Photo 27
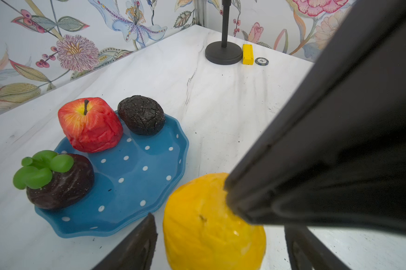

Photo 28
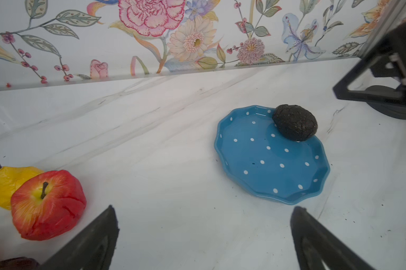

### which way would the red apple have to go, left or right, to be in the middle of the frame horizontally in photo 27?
right

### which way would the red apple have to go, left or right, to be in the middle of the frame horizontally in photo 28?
right

